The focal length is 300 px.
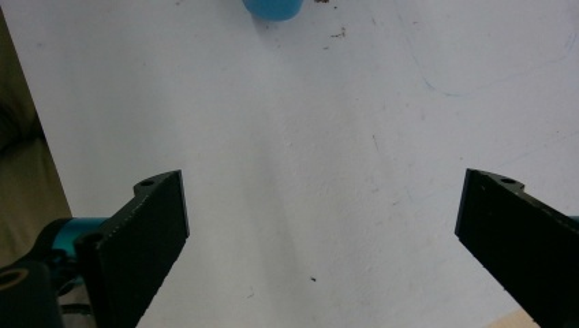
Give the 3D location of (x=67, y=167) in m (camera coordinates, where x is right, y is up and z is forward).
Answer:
(-0.162, -0.003, 0.215)

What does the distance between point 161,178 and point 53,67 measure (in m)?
0.204

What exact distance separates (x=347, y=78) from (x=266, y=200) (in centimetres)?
12.2

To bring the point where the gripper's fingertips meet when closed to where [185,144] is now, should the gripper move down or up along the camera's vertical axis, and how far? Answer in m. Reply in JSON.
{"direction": "up", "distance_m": 0.021}

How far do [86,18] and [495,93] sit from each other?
350 millimetres

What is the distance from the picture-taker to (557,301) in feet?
0.211

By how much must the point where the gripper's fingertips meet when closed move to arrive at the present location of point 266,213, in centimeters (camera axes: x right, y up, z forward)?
(-2.6, -3.3, 12.0)

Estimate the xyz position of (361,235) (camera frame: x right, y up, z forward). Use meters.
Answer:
(0.059, -0.059, 0.242)

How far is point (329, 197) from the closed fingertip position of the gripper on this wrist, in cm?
13.2

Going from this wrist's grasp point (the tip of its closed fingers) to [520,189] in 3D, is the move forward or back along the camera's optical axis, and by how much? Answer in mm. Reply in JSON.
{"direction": "back", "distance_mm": 35}

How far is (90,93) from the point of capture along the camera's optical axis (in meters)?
0.221

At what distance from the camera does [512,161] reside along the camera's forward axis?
0.268 metres

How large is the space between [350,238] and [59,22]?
0.278 meters

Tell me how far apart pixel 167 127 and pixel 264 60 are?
0.306 ft

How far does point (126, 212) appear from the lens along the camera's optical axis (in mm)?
70

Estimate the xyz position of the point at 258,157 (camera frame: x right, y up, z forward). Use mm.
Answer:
(-24, 4, 235)

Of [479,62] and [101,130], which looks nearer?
[101,130]

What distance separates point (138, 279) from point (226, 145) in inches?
6.57

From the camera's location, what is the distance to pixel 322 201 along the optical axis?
24.0 cm

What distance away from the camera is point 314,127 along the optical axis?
9.58 inches

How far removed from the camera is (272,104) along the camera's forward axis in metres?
0.240

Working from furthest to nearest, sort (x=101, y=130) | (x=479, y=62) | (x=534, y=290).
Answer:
(x=479, y=62)
(x=101, y=130)
(x=534, y=290)

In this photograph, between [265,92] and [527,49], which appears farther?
[527,49]

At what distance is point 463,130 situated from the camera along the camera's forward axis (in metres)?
0.263

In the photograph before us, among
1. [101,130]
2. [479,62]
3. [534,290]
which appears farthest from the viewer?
[479,62]

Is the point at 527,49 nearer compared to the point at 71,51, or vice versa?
the point at 71,51

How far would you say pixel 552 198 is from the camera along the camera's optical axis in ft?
0.891
